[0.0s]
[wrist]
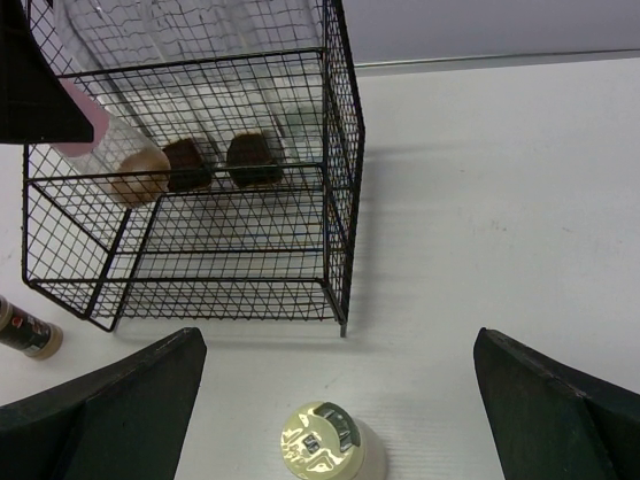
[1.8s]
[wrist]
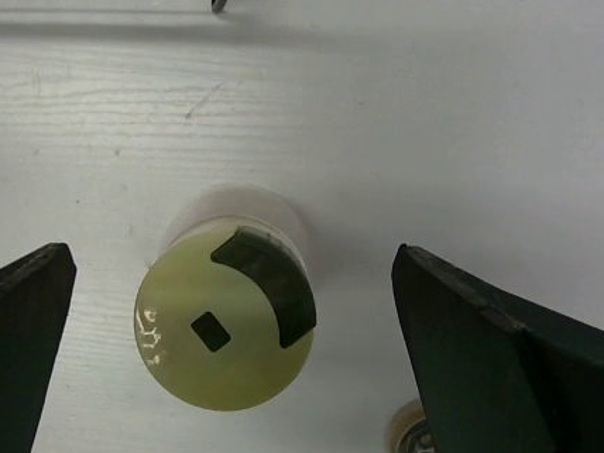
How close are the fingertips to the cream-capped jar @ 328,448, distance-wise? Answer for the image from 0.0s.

5.5 inches, roughly.

